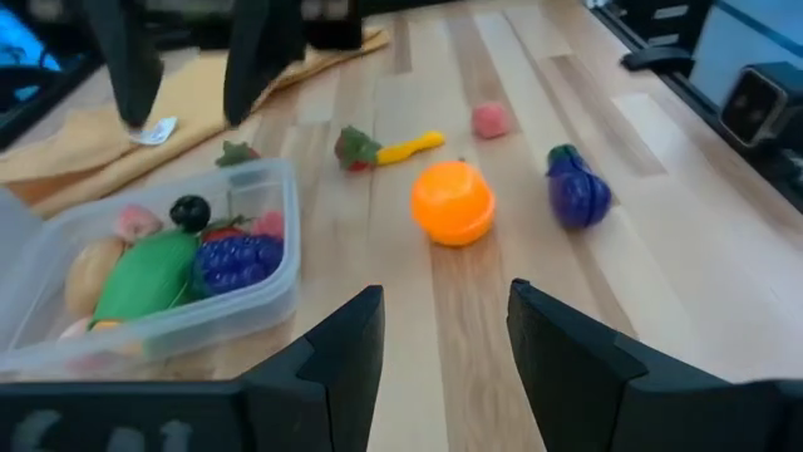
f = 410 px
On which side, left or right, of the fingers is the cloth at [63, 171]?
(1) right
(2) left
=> 2
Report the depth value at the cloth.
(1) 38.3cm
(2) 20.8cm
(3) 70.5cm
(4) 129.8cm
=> 1
